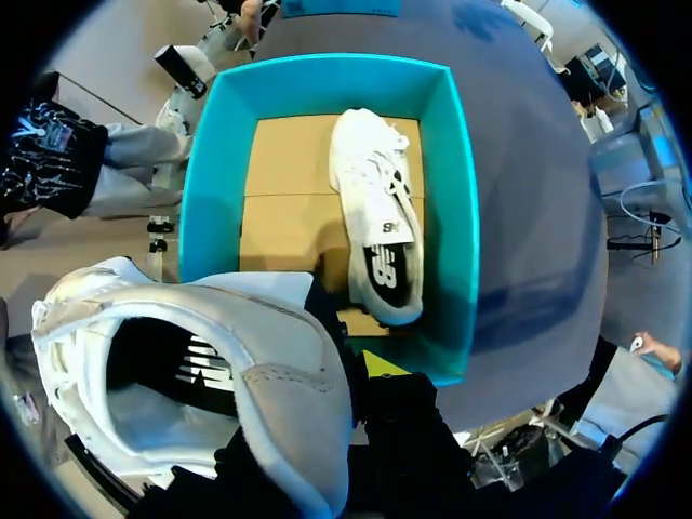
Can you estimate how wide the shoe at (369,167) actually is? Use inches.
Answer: 2.9 inches
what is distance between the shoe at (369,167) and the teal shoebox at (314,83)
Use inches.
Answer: 6.2 inches
